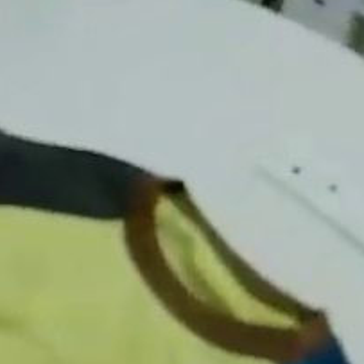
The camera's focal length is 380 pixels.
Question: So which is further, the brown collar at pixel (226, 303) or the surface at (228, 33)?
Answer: The surface at (228, 33) is the more distant one.

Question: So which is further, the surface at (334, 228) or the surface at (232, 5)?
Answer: The surface at (232, 5) is the more distant one.

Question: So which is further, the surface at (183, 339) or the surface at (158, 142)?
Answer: The surface at (158, 142) is the more distant one.

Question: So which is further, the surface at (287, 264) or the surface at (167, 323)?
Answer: The surface at (287, 264) is the more distant one.

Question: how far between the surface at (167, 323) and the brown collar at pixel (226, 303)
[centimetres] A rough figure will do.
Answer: It's about 4 centimetres.

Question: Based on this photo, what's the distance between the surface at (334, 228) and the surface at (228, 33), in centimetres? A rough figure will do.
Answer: I'd say 43 centimetres.

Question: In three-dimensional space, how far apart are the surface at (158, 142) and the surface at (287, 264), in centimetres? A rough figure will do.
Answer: Close to 14 centimetres.

